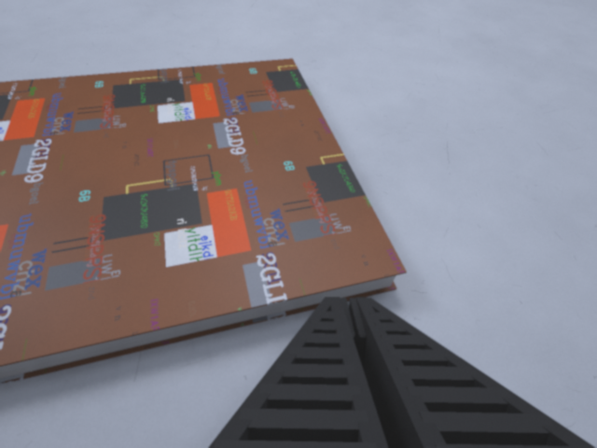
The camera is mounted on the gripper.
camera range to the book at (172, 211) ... 13 centimeters
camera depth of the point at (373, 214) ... 13 centimeters
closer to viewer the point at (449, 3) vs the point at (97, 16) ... The point at (97, 16)
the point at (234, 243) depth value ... 12 centimeters
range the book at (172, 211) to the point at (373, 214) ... 8 centimeters
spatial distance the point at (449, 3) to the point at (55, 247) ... 36 centimeters
